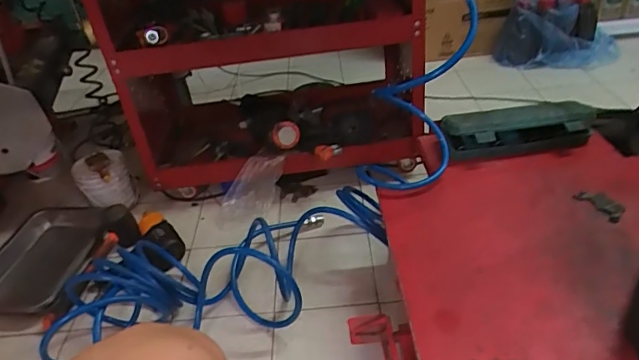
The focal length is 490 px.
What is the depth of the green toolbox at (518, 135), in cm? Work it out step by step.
Edges: (445, 137), (596, 117)
Real span ~ 30.3 cm
Span in pixels = sqrt((596 - 445)**2 + (137 - 117)**2) = 152 px
Depth = focal length * real span / span in pixels = 490 * 30.3 / 152 = 97.7 cm
